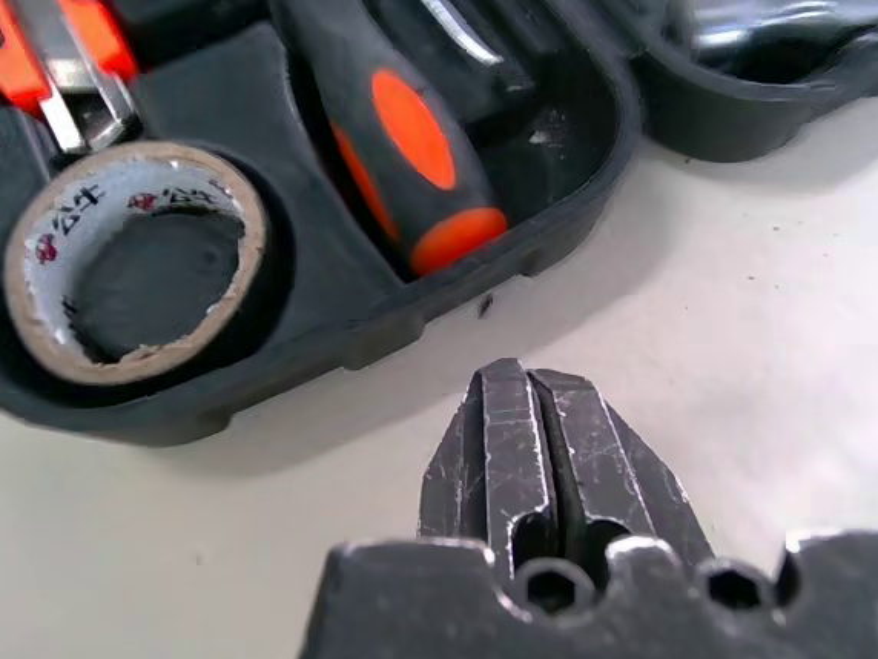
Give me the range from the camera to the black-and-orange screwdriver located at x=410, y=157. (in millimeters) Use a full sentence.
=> The black-and-orange screwdriver located at x=410, y=157 appears at a camera distance of 124 millimeters.
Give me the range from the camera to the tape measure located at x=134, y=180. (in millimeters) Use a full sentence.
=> The tape measure located at x=134, y=180 appears at a camera distance of 127 millimeters.
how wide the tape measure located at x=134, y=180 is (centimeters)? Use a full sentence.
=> The real-world width of the tape measure located at x=134, y=180 is close to 5.2 centimeters.
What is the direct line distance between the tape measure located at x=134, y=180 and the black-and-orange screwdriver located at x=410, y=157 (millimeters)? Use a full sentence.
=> Taking depth into account, the tape measure located at x=134, y=180 and the black-and-orange screwdriver located at x=410, y=157 are 58 millimeters apart.
